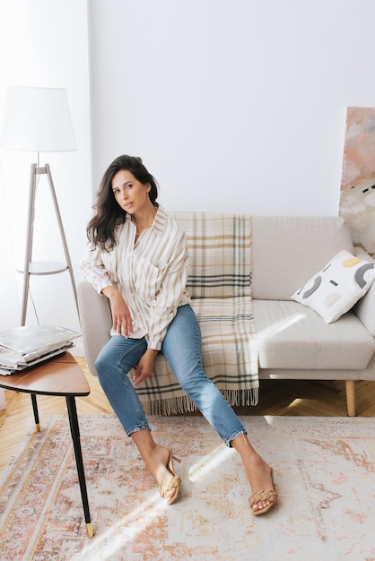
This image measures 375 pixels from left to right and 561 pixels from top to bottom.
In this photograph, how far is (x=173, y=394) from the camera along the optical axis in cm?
214

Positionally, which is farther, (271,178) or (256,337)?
(271,178)

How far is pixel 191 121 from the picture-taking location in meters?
2.75

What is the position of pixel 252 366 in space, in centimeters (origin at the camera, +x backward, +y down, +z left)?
(-216, 34, -25)

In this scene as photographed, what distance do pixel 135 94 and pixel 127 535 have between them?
200 centimetres

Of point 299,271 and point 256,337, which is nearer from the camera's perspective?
point 256,337

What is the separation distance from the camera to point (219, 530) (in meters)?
1.65

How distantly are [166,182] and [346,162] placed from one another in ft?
2.98

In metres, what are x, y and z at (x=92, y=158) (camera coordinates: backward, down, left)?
(-2.79, -0.62, 0.48)

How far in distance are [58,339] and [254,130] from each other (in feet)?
5.03

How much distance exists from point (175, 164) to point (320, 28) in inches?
36.8

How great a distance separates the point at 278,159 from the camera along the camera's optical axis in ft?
9.14

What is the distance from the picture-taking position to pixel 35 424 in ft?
7.22

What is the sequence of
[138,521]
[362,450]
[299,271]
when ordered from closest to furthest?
[138,521]
[362,450]
[299,271]

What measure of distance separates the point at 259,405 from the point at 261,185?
44.0 inches

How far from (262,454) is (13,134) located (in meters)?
1.63

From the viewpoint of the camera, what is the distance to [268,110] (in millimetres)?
2727

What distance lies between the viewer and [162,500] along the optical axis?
1.77m

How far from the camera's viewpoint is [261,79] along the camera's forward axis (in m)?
2.69

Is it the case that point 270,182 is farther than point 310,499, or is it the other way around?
point 270,182

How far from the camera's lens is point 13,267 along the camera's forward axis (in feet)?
8.70

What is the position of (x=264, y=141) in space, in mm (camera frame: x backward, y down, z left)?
(-2766, -696, -383)

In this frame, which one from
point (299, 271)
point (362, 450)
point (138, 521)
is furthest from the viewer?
point (299, 271)
